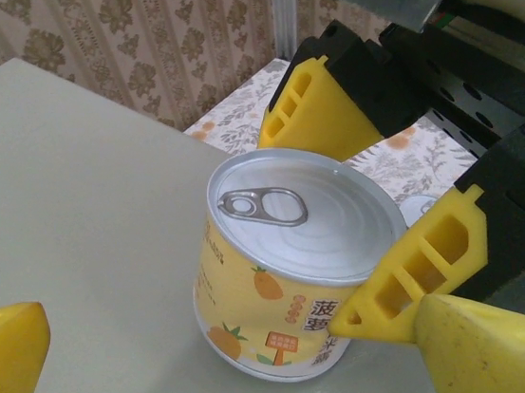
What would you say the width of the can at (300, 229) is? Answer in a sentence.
The width across the can at (300, 229) works out to 5.2 centimetres.
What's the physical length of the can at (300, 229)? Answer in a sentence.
At full length, the can at (300, 229) measures close to 9.3 centimetres.
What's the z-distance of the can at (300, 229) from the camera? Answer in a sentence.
The range from the camera to the can at (300, 229) is 12.9 centimetres.
